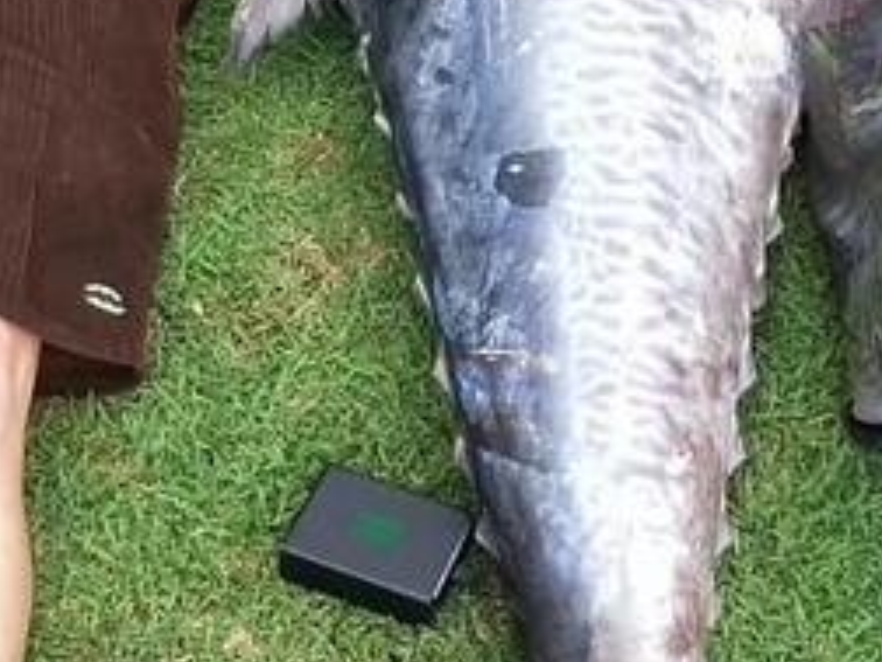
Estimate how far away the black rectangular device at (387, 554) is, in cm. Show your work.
Edge pixels: (291, 519), (457, 575)
Actual size ≈ 18.4 cm
Size in pixels = √((457 − 291)² + (575 − 519)²) = 175 px
Focal length ≈ 2330 px
Depth = focal length × actual size ÷ size in pixels = 2330 × 18.4 ÷ 175 = 245.0 cm
